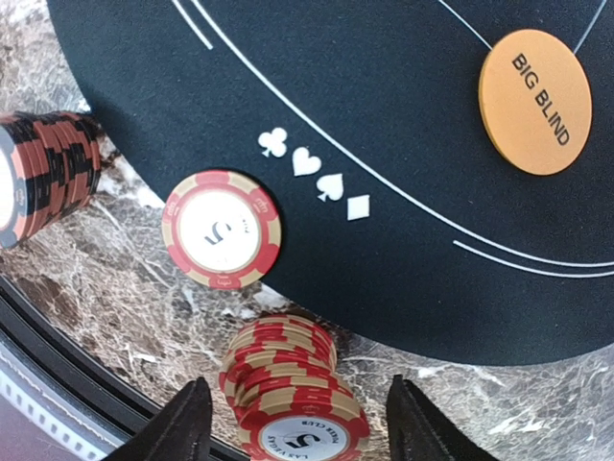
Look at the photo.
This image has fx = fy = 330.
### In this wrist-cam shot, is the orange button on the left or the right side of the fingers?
right

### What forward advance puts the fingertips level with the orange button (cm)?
3cm

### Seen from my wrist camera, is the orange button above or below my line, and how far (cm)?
up by 9cm

